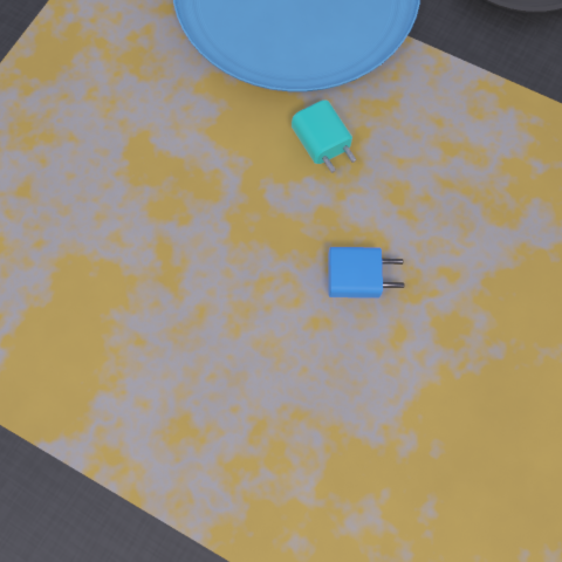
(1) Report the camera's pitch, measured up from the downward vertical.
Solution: ~18 degrees
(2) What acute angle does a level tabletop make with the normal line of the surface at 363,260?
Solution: ~90 degrees
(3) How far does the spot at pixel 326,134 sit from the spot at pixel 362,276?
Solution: ~0.12 m
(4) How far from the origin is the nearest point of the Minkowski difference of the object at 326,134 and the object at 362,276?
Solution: ~0.06 m
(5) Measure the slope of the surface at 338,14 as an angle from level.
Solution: ~0 degrees
